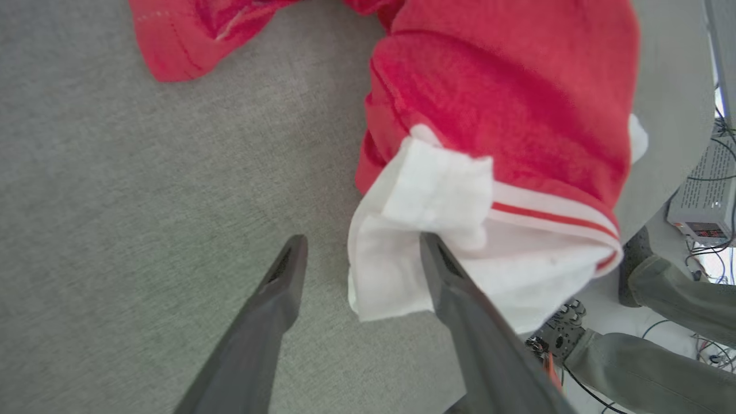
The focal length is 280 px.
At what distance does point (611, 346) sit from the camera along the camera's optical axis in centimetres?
62.8

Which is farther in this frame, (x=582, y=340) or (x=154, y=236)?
(x=582, y=340)

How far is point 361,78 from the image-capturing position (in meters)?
0.138

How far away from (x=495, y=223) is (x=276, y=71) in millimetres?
113

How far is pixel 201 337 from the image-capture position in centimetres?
12.1

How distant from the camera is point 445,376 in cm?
19.2

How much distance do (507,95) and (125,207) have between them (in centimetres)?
15.6

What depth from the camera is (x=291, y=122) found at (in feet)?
0.420

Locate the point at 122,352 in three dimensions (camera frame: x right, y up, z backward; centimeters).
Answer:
(-10.0, -6.3, -11.0)

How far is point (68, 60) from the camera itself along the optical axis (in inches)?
3.92

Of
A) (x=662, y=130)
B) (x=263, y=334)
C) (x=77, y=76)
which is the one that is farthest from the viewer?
(x=662, y=130)

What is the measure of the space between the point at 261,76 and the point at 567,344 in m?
0.685

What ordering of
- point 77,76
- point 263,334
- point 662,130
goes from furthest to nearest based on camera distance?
point 662,130 → point 77,76 → point 263,334

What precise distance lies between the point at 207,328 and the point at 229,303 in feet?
0.044

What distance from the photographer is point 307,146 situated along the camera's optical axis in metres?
0.131

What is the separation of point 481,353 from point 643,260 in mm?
1074

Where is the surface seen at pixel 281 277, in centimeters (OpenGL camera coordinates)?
(-2.6, -2.4, -8.7)

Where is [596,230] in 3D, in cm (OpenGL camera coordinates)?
(9.0, -1.2, -10.8)

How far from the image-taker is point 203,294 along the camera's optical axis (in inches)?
4.72

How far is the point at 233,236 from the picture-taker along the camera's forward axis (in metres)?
0.122

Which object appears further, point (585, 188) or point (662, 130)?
point (662, 130)

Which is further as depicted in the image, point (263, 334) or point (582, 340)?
point (582, 340)

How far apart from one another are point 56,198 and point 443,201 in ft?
0.458
